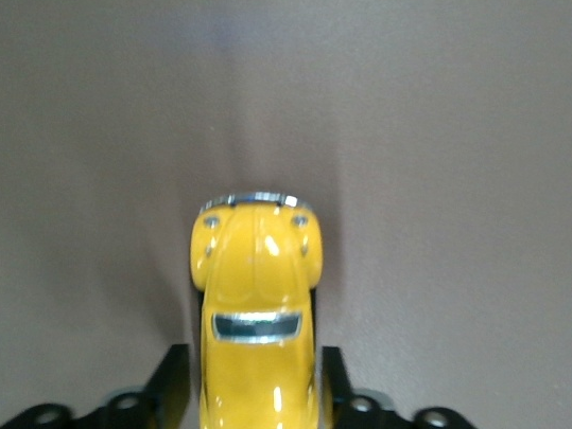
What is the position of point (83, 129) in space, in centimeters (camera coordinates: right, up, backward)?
(-7.3, 3.1, -14.8)

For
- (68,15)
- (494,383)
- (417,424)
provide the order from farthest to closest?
(494,383)
(68,15)
(417,424)

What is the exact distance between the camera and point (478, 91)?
0.154 m

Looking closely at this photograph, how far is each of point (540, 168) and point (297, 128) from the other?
0.096 metres

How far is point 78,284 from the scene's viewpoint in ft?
0.510

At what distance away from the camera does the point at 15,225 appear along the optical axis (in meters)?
0.151

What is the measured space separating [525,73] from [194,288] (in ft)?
0.491

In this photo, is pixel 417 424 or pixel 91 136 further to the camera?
pixel 91 136

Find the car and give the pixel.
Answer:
[256,323]

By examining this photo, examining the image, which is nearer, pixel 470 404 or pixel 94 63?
pixel 94 63

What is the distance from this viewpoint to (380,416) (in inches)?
4.32

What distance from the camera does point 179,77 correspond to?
14.7cm

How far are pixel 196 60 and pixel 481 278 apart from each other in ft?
0.452

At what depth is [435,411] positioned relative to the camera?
0.107 m

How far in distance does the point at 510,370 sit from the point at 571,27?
0.450ft

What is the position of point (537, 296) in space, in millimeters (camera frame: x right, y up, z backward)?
(103, -33, -167)

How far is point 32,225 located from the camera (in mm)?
152

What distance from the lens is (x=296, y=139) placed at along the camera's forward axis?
0.501 ft
